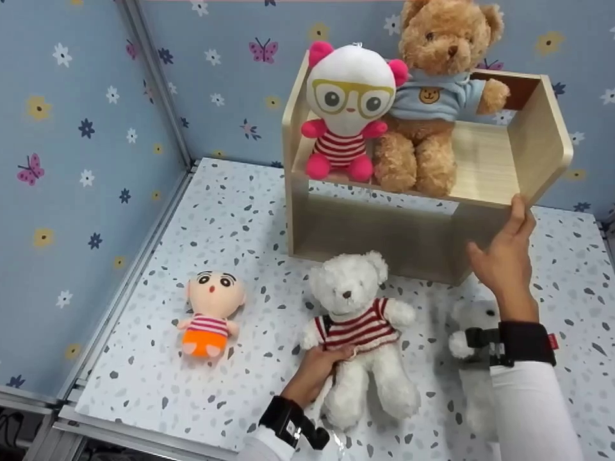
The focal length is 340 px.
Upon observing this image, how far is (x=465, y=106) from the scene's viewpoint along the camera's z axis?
545 mm

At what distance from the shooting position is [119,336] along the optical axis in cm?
71.1

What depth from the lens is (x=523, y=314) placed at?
474mm

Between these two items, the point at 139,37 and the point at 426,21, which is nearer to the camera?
the point at 426,21

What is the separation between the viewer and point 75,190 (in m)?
0.65

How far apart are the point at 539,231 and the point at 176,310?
3.009ft

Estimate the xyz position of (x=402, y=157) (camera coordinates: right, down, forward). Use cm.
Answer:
(14.5, -11.1, 52.1)

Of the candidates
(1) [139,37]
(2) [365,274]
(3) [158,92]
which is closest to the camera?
(2) [365,274]

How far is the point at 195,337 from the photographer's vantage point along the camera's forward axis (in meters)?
0.65

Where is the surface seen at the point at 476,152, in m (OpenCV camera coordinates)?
(0.302, -0.140, 0.615)

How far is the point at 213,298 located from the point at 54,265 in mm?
303

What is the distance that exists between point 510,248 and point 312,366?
38.2cm

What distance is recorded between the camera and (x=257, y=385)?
0.66 m

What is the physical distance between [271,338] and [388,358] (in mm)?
249

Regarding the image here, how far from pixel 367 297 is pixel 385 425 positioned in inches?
9.47

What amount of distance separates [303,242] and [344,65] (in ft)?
1.53

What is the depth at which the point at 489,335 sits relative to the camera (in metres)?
0.49

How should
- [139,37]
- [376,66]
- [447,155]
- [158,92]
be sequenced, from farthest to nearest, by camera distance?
[158,92] → [139,37] → [447,155] → [376,66]

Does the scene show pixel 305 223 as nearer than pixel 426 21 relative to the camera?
No

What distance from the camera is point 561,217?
0.91 m

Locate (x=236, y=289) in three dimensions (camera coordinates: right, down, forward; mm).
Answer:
(-150, 126, 706)

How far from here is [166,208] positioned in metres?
0.95

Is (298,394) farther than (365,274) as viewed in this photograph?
No
